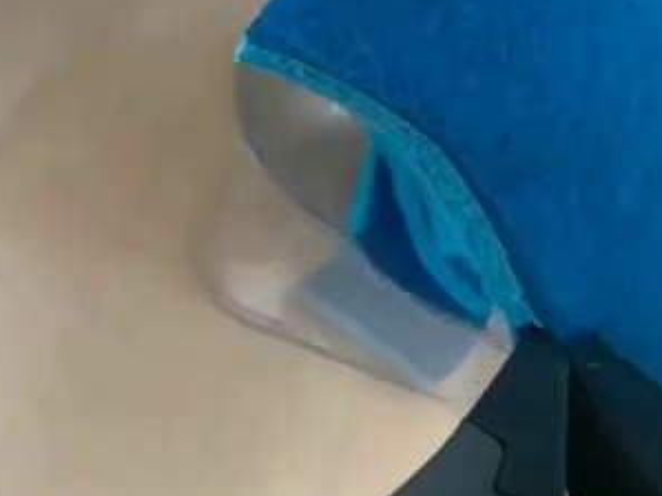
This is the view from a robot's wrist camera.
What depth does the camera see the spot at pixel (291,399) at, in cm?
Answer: 25.6
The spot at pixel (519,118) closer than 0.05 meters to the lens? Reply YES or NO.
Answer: NO.
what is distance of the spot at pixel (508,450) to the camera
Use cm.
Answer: 6.4
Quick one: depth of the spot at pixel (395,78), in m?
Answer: 0.105
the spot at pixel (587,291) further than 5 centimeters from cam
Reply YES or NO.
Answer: YES.
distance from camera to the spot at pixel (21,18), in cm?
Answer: 26.6
